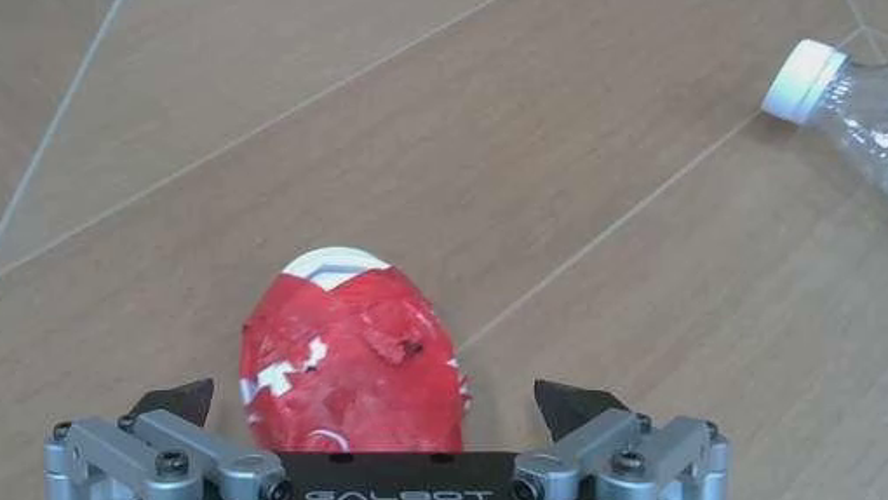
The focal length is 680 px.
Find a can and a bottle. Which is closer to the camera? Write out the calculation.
Can: at (350, 363), depth ≈ 20.7 cm
Bottle: at (847, 119), depth ≈ 27.6 cm
Comparison: 20.7 < 27.6
Closer to the camera: can
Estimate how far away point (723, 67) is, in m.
0.336
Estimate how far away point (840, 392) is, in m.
0.235
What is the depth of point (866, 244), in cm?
27.1
